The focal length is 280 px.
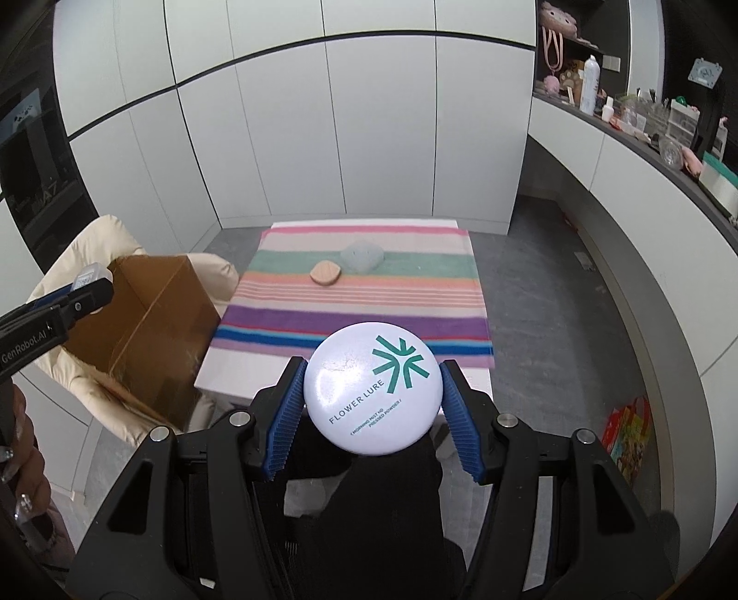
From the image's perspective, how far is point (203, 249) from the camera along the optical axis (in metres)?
1.557

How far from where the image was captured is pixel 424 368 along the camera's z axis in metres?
0.109

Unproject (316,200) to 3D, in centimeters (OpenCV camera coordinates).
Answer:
(-29.6, -50.4, 149.0)

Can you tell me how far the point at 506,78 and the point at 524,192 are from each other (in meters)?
1.094

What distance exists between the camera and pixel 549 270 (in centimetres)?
124.5

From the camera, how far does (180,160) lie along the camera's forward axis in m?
1.218

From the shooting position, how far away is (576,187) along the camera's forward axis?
1439 millimetres

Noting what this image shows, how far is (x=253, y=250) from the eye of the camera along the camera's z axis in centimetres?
150.9

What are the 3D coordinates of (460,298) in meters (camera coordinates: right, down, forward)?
(0.186, 0.014, 0.569)

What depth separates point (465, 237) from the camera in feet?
2.339

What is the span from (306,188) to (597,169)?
1339 millimetres

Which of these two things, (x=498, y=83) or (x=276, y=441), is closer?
(x=276, y=441)

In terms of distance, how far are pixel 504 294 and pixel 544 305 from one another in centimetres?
19.8

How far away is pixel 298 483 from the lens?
27.53 inches

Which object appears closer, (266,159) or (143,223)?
(143,223)

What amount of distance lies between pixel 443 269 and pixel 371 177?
35.69 inches

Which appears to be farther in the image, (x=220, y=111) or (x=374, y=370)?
(x=220, y=111)

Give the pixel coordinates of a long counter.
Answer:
(627, 165)
